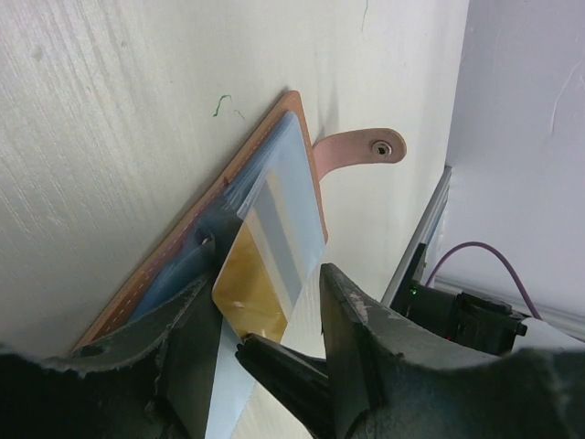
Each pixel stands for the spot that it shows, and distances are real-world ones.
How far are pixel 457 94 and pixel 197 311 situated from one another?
65.8cm

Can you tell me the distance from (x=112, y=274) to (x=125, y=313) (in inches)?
0.49

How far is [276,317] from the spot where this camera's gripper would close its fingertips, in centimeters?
4.2

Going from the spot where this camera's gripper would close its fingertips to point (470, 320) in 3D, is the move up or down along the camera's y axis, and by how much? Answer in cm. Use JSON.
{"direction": "down", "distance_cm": 10.2}

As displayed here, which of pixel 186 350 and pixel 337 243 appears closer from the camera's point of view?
pixel 186 350

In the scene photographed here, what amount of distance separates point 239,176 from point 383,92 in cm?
17.6

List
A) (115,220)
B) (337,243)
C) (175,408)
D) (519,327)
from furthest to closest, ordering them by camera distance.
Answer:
(519,327) > (337,243) > (115,220) > (175,408)

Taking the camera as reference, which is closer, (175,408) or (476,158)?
(175,408)

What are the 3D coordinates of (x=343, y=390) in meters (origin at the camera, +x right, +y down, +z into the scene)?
(0.013, 0.043, 0.099)

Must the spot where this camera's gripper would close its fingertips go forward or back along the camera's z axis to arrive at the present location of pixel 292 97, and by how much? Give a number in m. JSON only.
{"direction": "forward", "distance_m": 0.021}

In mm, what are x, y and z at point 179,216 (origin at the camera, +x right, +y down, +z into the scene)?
(-37, -1, 127)

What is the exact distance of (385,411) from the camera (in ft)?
0.21

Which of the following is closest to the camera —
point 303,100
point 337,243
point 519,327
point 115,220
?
point 115,220

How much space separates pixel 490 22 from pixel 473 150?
0.21 meters

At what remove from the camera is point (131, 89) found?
10.0 centimetres

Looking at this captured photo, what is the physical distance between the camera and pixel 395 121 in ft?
1.06

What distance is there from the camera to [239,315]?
5.88 inches

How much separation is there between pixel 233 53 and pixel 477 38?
577 mm

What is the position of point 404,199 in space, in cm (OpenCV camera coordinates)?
(12.0, -2.1, 43.0)

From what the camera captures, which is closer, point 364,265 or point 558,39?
point 364,265

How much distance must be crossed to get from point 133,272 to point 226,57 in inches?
2.96

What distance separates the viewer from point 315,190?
0.21m

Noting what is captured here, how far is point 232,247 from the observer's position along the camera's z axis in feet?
0.45

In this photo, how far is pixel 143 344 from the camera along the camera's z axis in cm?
7.3

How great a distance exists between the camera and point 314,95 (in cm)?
19.1

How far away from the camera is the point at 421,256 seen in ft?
1.84

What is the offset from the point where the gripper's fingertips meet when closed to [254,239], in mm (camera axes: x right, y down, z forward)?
(-6, -11, 4)
